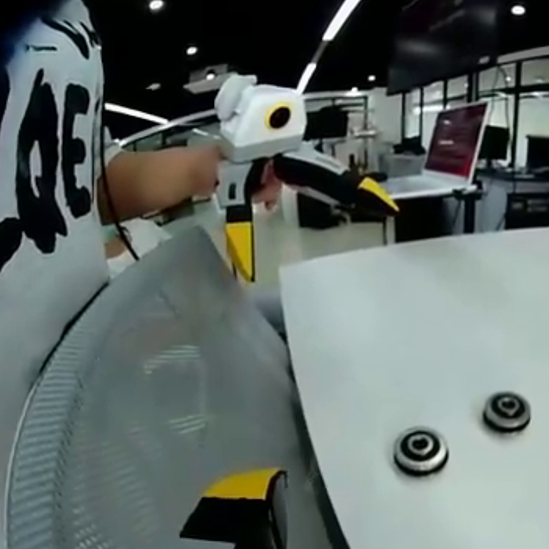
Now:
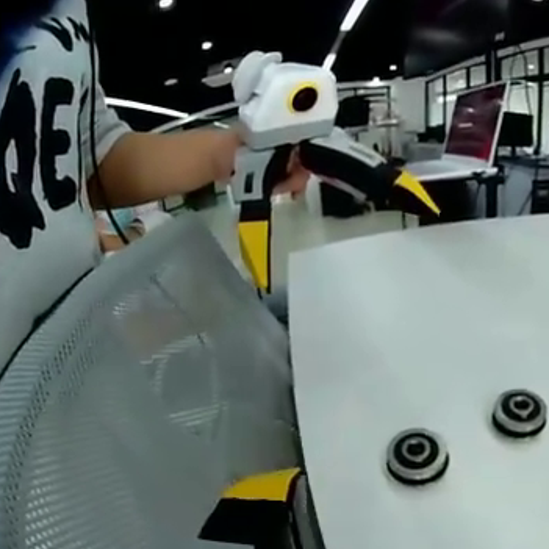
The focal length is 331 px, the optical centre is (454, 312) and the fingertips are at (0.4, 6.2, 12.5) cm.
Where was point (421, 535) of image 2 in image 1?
[429, 519]
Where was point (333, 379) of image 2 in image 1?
[335, 385]
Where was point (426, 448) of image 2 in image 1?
[429, 443]
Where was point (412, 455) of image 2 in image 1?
[417, 450]
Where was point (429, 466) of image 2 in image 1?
[432, 459]
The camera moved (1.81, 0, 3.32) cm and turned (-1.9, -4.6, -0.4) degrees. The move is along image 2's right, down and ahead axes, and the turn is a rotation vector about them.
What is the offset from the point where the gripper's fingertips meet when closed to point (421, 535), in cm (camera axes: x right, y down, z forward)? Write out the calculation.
In image 1: (429, 519)
Lens distortion: large, but it has little effect on this depth
With the camera's turn undone = (429, 519) rotated by (1.9, 4.6, 0.4) degrees = (454, 503)
Parallax in x = 454 - 421 = 33 px
Pixels from centre = 454 - 454 = 0 px
Depth = (focal length * move right - pixels from centre * move ahead) / parallax = (331 * 1.81 - 0 * 3.32) / 33 = (599.11 - 0) / 33 = 599.11 / 33 = 18.2 cm
Right of the camera ~ -2.2 cm
Down from the camera ~ 14.7 cm
From the fingertips = (right, down, depth) - fingertips = (-2.2, 14.7, 18.2) - (0.4, 6.2, 12.5) = (-2.6, 8.5, 5.7) cm
Is that point where the fingertips would close? no
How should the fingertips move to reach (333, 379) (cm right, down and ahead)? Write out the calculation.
In image 1: (335, 385)
Lens distortion: small
With the camera's turn undone = (335, 385) rotated by (1.9, 4.6, 0.4) degrees = (364, 371)
Parallax in x = 364 - 333 = 31 px
Pixels from centre = 364 - 454 = -90 px
Depth = (focal length * move right - pixels from centre * move ahead) / parallax = (331 * 1.81 - (-90) * 3.32) / 31 = (599.11 - (-298.8)) / 31 = 897.91 / 31 = 29.0 cm
Right of the camera ~ -11.3 cm
Down from the camera ~ 6.3 cm
From the fingertips = (right, down, depth) - fingertips = (-11.3, 6.3, 29.0) - (0.4, 6.2, 12.5) = (-11.7, 0.1, 16.5) cm
Is that point where the fingertips would close? no
